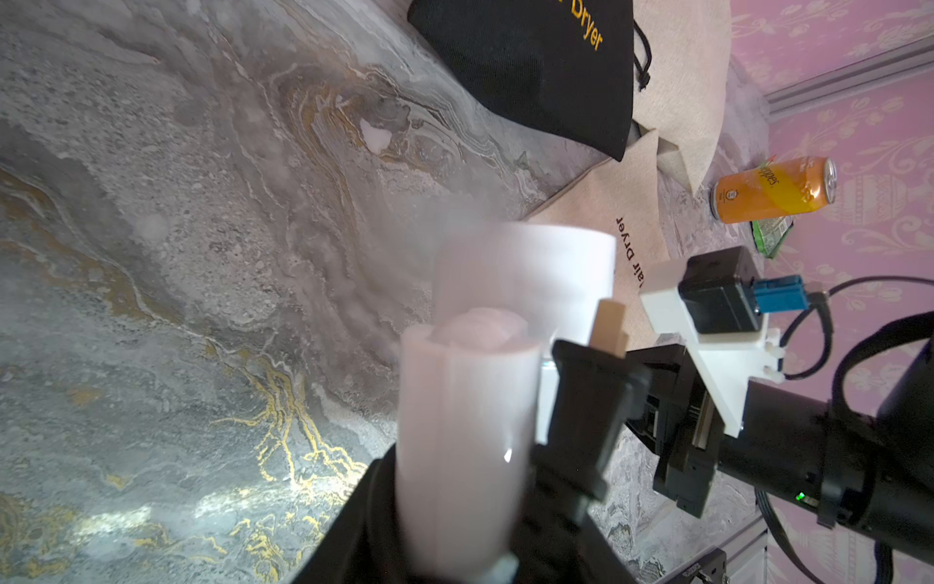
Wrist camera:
> If the flat beige fabric pouch at pixel x=607, y=192 slid into the orange drink can at pixel x=774, y=191, which way would the orange drink can at pixel x=774, y=191 get knocked from the camera's view, right or left?
[a] right
[b] left
a
> If this photo were mirrored by mistake, on which side of the orange drink can at pixel x=774, y=191 would the flat beige fabric pouch at pixel x=607, y=192 appear, right or left?
[a] left
[b] right
b
